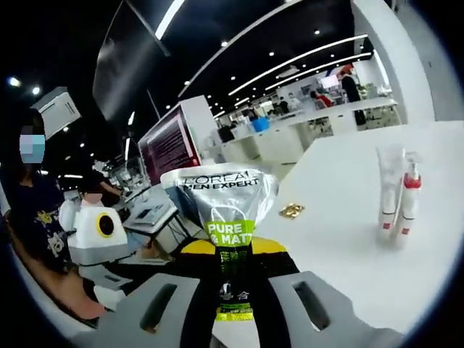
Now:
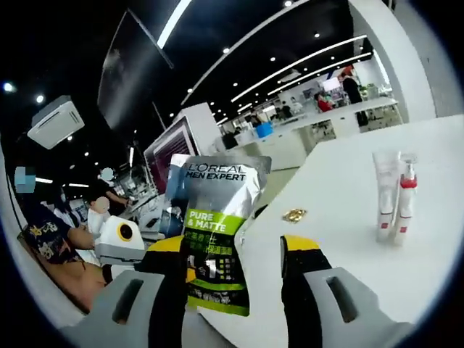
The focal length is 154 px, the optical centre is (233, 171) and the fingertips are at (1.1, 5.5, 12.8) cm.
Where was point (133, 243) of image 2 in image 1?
[115, 238]
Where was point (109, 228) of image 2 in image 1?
[85, 220]
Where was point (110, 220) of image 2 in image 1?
[87, 211]
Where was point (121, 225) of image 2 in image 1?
[100, 217]
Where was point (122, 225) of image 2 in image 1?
[101, 217]
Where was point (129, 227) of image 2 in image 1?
[110, 218]
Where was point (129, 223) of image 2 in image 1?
[110, 213]
